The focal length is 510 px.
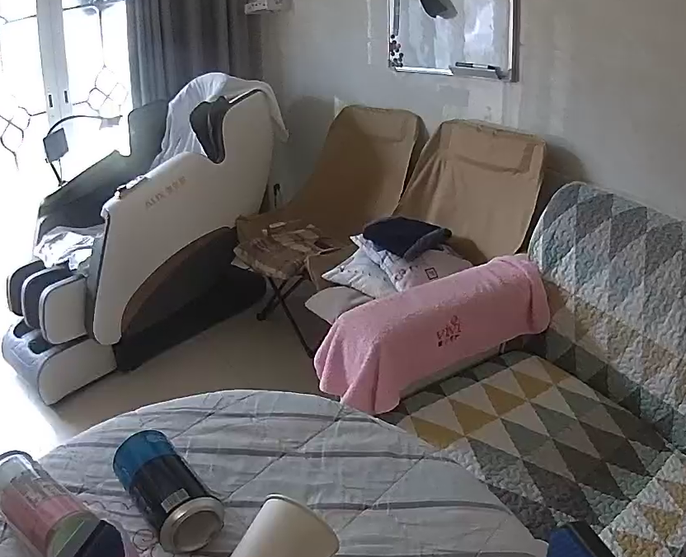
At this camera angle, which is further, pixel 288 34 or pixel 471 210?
pixel 288 34

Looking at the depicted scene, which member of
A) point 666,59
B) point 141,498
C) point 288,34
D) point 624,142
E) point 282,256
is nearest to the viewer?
point 141,498

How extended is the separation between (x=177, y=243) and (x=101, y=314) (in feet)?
1.305

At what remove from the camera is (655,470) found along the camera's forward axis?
896 millimetres

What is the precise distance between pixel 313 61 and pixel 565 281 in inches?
65.59

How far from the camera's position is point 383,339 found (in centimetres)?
101.2

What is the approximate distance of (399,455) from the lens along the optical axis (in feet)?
1.632

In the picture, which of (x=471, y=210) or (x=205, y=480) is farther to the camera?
(x=471, y=210)

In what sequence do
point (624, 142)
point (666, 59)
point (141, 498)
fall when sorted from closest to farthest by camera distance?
1. point (141, 498)
2. point (666, 59)
3. point (624, 142)

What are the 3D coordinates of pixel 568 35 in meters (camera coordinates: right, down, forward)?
(0.647, -0.745, 1.272)

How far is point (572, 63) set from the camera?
50.95 inches

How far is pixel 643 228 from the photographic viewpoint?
1.130 metres

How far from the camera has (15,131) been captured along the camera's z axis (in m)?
2.268

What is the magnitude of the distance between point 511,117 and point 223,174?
1.111m

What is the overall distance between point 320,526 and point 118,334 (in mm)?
1629

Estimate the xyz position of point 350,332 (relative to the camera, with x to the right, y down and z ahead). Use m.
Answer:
(0.015, 0.113, 1.063)

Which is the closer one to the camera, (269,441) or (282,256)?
(269,441)

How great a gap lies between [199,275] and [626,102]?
1.655 meters

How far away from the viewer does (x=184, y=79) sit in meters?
2.506

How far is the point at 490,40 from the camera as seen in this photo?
1.502 m

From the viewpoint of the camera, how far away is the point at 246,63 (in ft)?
8.864

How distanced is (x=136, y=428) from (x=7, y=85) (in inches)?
101.14

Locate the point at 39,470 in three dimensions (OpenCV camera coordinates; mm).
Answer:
(-290, 169, 396)
